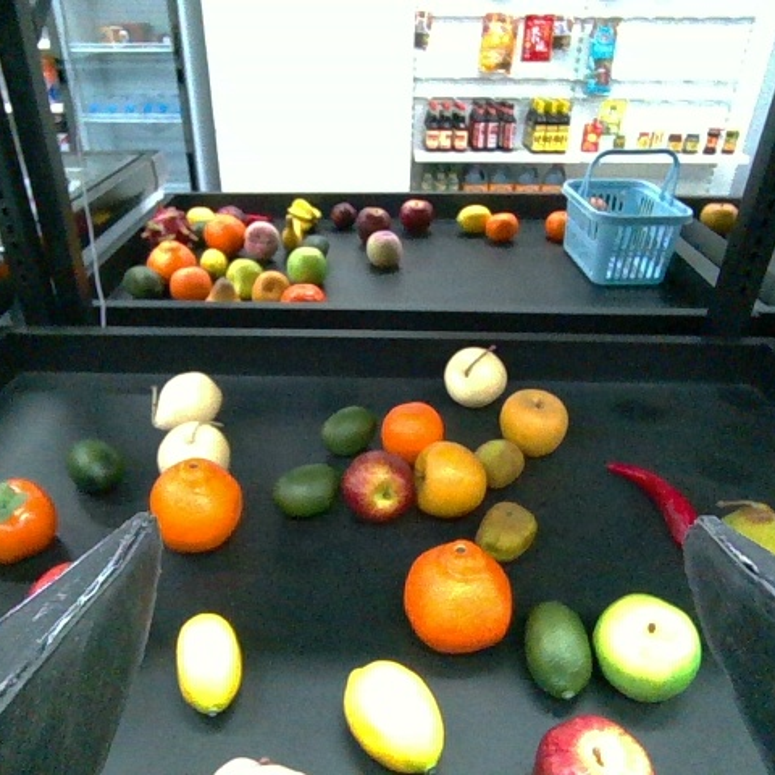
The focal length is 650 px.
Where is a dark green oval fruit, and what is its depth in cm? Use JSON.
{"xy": [557, 648], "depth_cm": 53.3}
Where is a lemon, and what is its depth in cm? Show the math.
Position in the image: (396, 714)
Edges: (344, 717), (441, 717)
Size in pixels = 441 - 344 = 97 px
True size ≈ 7.7 cm
Distance = focal length × true size / size in pixels = 650 × 7.7 / 97 = 51.6 cm
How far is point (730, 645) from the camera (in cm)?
9.0
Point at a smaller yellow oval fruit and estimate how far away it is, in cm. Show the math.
Position in the image: (207, 662)
Edges: (209, 612), (209, 716)
Size in pixels = 716 - 612 = 104 px
True size ≈ 8.4 cm
Distance = focal length × true size / size in pixels = 650 × 8.4 / 104 = 52.5 cm
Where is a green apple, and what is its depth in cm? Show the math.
Position in the image: (648, 648)
Edges: (618, 690), (675, 605)
Size in pixels = √((675 - 618)² + (690 - 605)²) = 102 px
True size ≈ 8.7 cm
Distance = focal length × true size / size in pixels = 650 × 8.7 / 102 = 55.4 cm
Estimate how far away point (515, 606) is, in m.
0.62
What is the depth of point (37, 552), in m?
0.68
